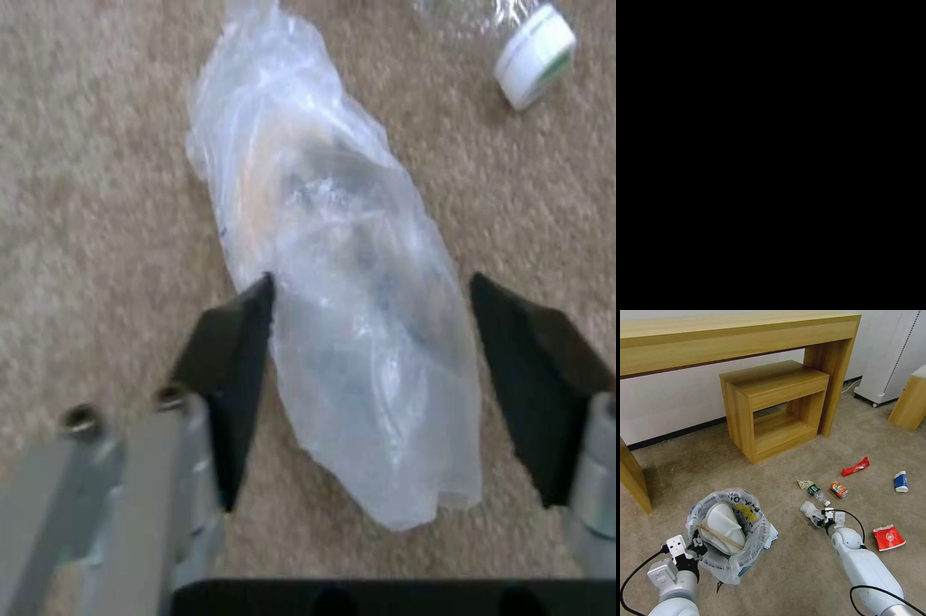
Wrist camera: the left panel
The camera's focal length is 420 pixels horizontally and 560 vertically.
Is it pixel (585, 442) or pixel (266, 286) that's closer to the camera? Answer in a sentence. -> In the depth comparison of pixel (585, 442) and pixel (266, 286), the closer one is pixel (585, 442).
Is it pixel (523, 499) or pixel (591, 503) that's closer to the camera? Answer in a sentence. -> In the depth comparison of pixel (523, 499) and pixel (591, 503), the closer one is pixel (591, 503).
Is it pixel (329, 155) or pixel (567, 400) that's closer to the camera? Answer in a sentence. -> In the depth comparison of pixel (329, 155) and pixel (567, 400), the closer one is pixel (567, 400).
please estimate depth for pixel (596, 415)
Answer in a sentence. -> Relative to the camera, pixel (596, 415) sits at a depth of 0.076 m.
